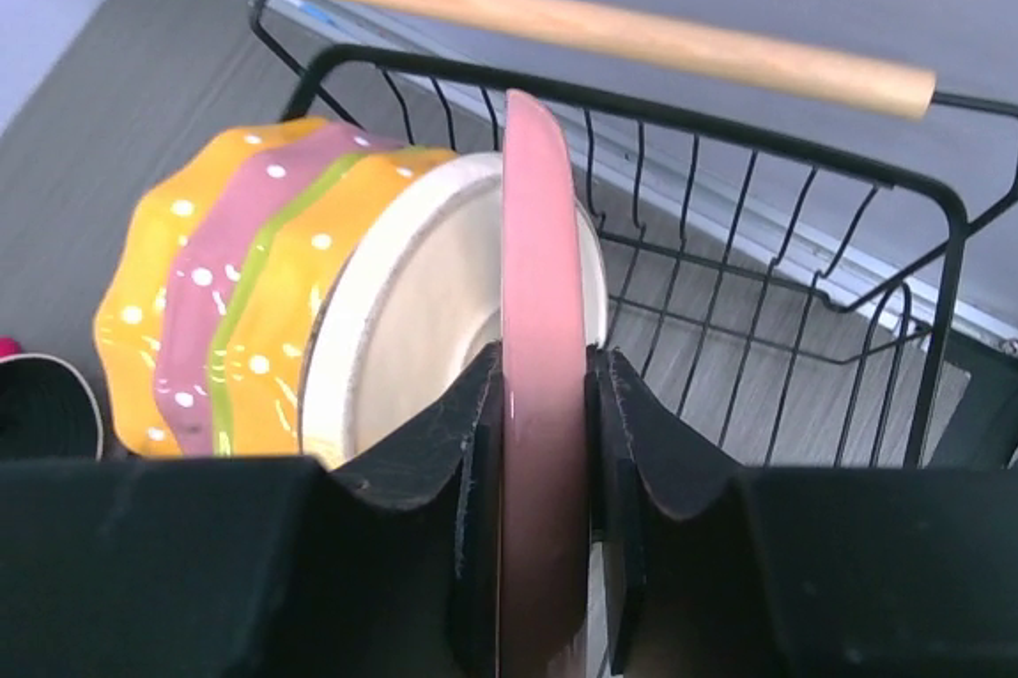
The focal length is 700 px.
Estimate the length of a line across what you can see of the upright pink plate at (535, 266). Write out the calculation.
Actual size ≈ 1.4 cm
Edges: (503, 400), (585, 401)
Apparent size = √((585 - 503)² + (401 - 400)²) = 82 px
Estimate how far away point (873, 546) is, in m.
0.032
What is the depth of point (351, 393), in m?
0.256
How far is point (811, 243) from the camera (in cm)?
41.4
